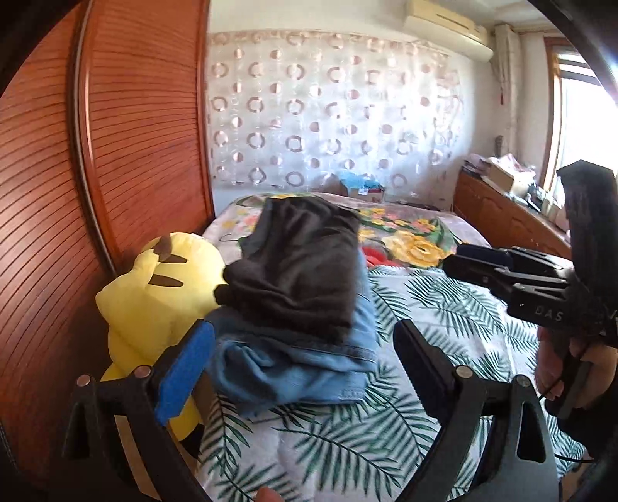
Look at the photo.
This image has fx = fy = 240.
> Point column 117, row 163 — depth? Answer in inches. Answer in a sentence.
Point column 117, row 163 sits 17.8 in from the camera.
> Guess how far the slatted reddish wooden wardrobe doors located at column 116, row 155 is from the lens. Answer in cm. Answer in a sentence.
From the viewpoint of this photo, the slatted reddish wooden wardrobe doors located at column 116, row 155 is 43.8 cm away.
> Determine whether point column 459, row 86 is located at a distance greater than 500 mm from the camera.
yes
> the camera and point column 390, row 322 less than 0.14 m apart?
no
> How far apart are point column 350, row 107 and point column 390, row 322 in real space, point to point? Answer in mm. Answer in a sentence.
Point column 350, row 107 and point column 390, row 322 are 1804 mm apart.
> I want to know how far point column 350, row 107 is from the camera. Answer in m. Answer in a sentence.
The range from the camera to point column 350, row 107 is 1.563 m.
